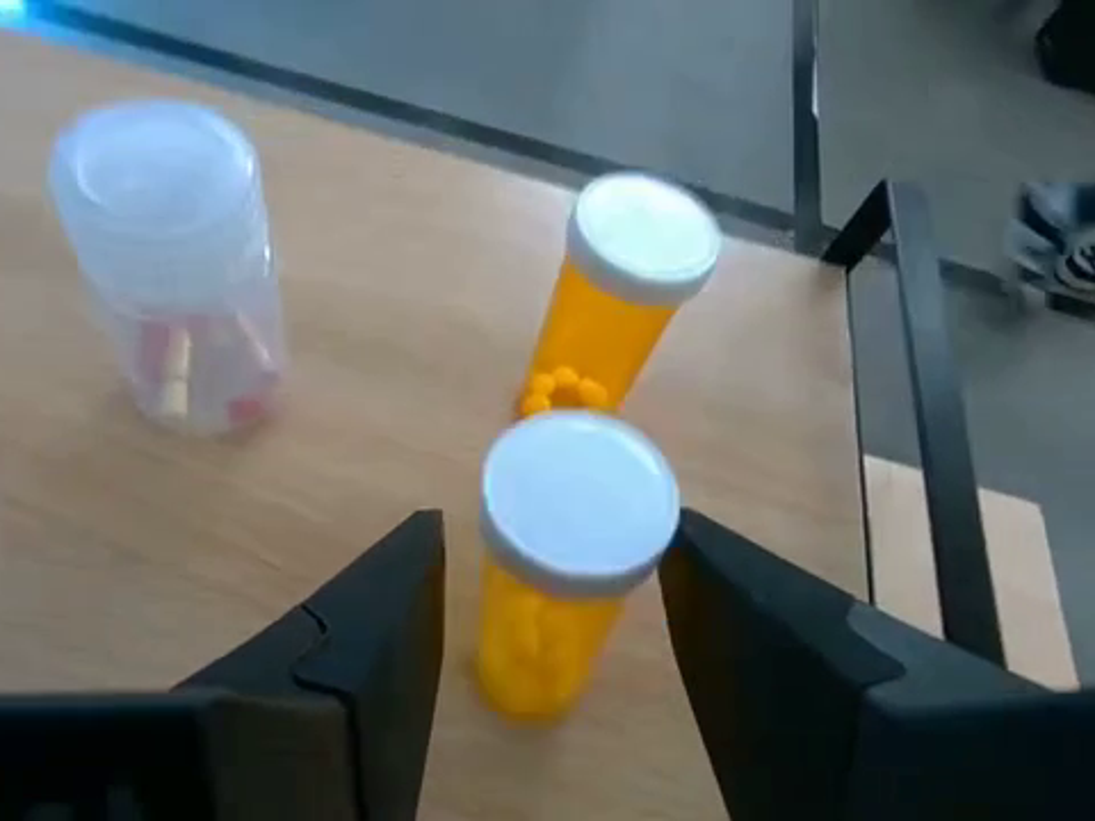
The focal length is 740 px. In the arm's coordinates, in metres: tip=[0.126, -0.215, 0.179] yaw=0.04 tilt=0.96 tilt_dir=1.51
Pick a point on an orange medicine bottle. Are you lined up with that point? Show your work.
Orange medicine bottle: at (534, 628)
Where the gripper would land, going straight down: (565, 536)
Offset right in the picture ≈ -0.005 m
Offset up in the picture ≈ -0.013 m
Picture right, in the arm's axes = (cos(yaw), sin(yaw)) = (cos(0.04), sin(0.04)) = (0.999, 0.040)
Picture up, in the arm's axes = (-sin(yaw), cos(yaw)) = (-0.040, 0.999)
Move = offset right · picture right + offset up · picture up = -0.005 · (0.999, 0.040) + (-0.013) · (-0.040, 0.999) = (-0.004, -0.013) m
Goal = tip + move = (0.126, -0.215) + (-0.004, -0.013) = (0.122, -0.228) m
Distance to move = √((-0.004)² + (-0.013)²) = 0.014 m
Lined up (within 0.02 m)? 0.014 < 0.02, so yes
